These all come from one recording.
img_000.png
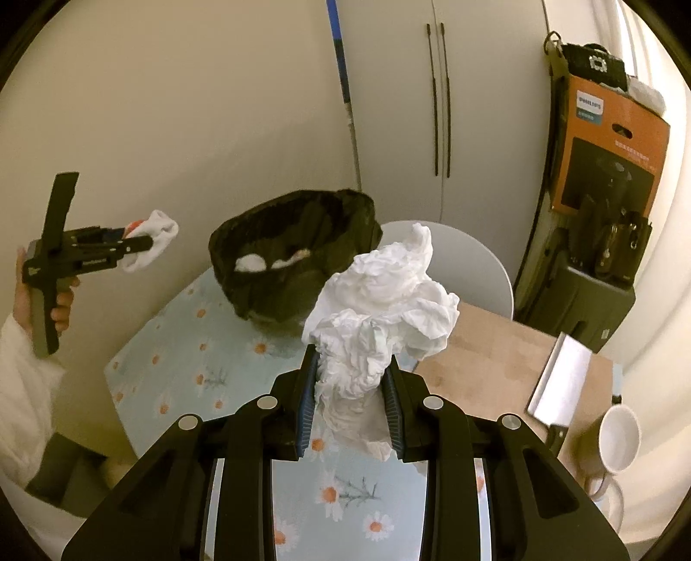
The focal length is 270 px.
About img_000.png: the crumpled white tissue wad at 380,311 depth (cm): 12
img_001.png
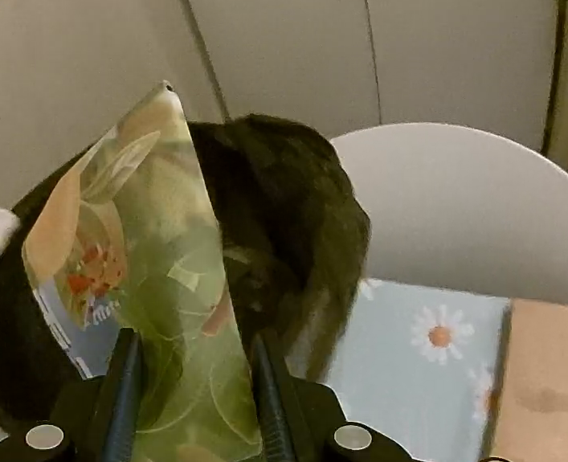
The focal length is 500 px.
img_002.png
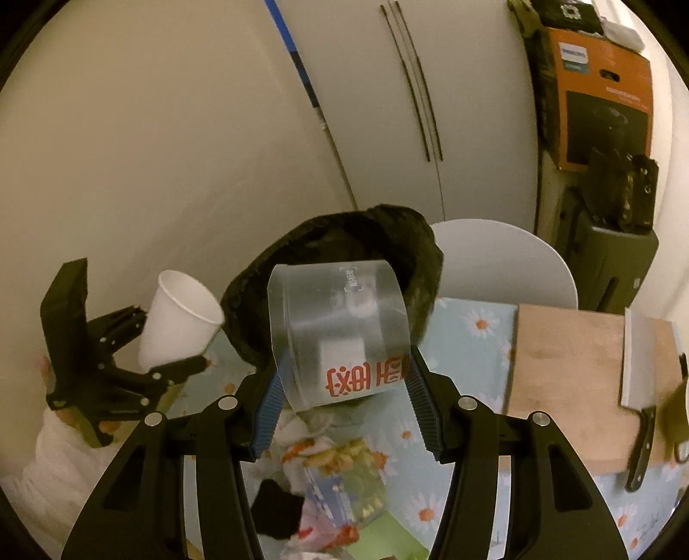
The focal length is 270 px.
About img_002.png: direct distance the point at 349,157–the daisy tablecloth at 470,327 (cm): 116
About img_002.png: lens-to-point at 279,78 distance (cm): 71
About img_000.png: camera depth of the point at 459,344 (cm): 38
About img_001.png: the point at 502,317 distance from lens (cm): 39
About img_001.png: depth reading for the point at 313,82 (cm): 139
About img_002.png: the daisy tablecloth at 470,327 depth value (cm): 38
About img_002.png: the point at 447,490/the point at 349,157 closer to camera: point at 447,490
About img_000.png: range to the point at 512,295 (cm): 41
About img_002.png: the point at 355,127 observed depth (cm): 112
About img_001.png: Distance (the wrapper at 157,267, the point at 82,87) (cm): 73
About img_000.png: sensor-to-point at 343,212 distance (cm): 41
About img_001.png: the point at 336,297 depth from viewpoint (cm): 25
